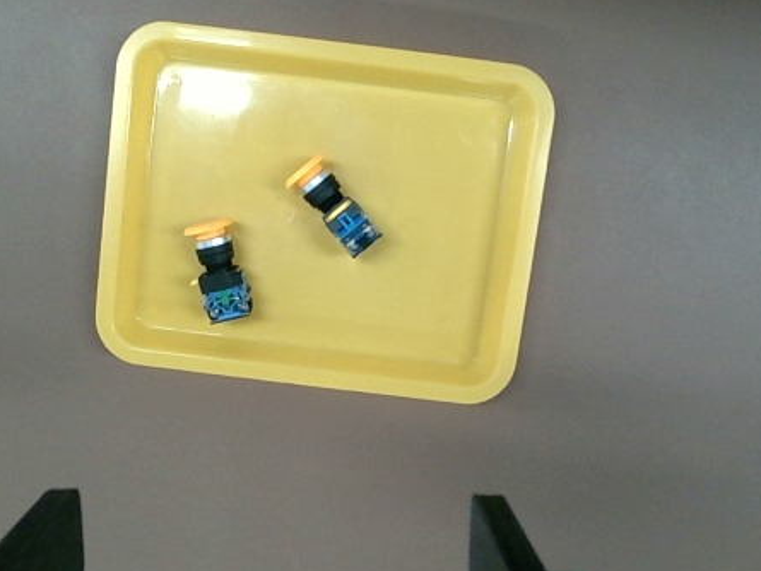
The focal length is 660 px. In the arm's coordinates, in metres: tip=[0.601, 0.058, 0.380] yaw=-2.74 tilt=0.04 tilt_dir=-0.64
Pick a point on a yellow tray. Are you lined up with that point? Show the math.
Yellow tray: at (459, 129)
Spot straight below the gripper: (317, 301)
Error right in the image ≈ 0.115 m
Error up in the image ≈ 0.138 m
Image right, in the arm's axes = (cos(yaw), sin(yaw)) = (cos(-2.74), sin(-2.74)) = (-0.920, -0.391)
Image up, in the arm's axes = (-sin(yaw), cos(yaw)) = (0.391, -0.920)
Move = error right × image right + error up × image up = 0.115 × (-0.920, -0.391) + 0.138 × (0.391, -0.920) = (-0.052, -0.172) m
New position = tip + move = (0.601, 0.058) + (-0.052, -0.172) = (0.549, -0.114) m
Length of the move = √((-0.052)² + (-0.172)²) = 0.180 m
Lined up (within 0.02 m)? 0.180 ≥ 0.02, so no
